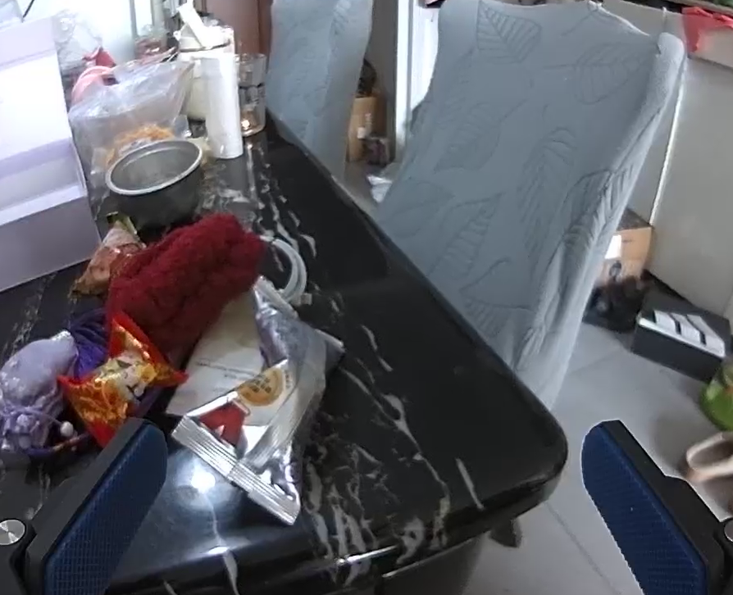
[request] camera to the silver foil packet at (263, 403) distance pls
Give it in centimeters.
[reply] In this image, the depth of the silver foil packet at (263, 403) is roughly 21.6 cm.
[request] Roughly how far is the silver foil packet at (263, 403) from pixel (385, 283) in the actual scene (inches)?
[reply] Straight-line distance, the silver foil packet at (263, 403) to pixel (385, 283): 7.0 in.
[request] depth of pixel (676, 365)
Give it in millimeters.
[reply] The distance from the camera to pixel (676, 365) is 1262 mm.
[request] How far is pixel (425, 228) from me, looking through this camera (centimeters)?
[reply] The camera sees pixel (425, 228) at a depth of 72.1 cm.
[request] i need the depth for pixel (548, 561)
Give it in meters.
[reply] Pixel (548, 561) appears at a camera distance of 0.860 m.
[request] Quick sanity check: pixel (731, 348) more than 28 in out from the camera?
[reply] yes
